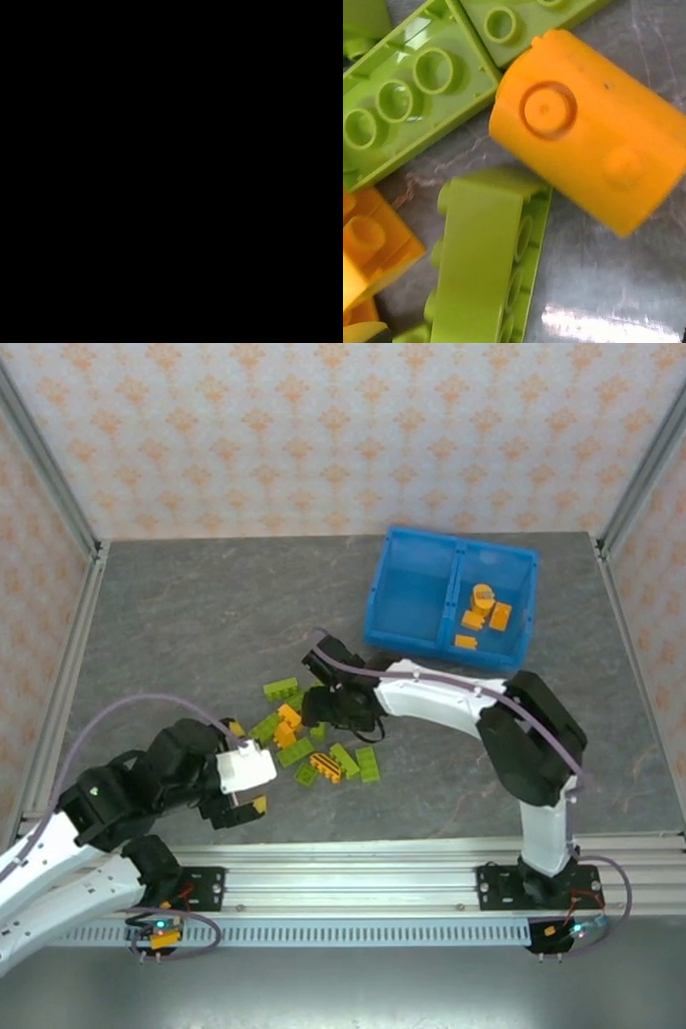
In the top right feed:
<question>Give me the fingertip distance to the lime green brick at (475, 297).
Options: 33 millimetres | 19 millimetres | 101 millimetres | 58 millimetres</question>
<answer>19 millimetres</answer>
<question>the orange brick at (596, 130) less than 100 millimetres from the end effector fingertips
Options: Yes | No</question>
<answer>Yes</answer>
